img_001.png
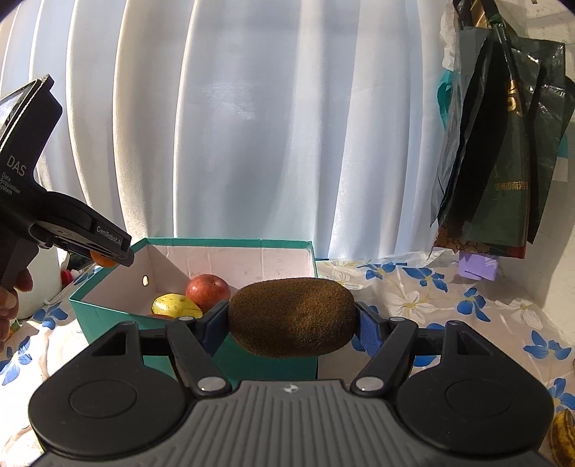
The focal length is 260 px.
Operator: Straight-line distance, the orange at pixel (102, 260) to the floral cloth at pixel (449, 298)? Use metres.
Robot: 0.52
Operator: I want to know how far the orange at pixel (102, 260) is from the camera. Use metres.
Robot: 0.18
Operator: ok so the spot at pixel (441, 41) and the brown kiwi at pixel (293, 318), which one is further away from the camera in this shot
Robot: spot at pixel (441, 41)
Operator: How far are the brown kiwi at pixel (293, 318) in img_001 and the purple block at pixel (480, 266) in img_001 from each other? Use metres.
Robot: 0.40
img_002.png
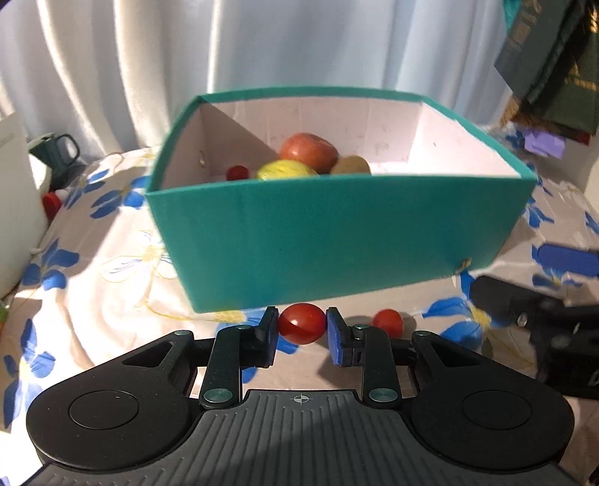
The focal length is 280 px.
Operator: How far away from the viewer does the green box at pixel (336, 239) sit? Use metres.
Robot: 0.16
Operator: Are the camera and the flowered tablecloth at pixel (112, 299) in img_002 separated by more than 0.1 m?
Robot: yes
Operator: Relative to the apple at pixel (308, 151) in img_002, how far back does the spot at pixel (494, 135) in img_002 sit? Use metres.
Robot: 0.24
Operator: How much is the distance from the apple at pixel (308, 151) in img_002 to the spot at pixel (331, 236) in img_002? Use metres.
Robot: 0.15
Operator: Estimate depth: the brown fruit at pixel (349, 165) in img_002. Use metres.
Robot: 0.28
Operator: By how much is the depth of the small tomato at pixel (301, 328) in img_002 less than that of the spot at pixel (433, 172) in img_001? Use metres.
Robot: 0.37
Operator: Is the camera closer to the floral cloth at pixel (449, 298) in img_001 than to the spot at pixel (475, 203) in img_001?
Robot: no
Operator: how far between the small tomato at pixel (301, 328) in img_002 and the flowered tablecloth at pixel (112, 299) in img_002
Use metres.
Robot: 0.18
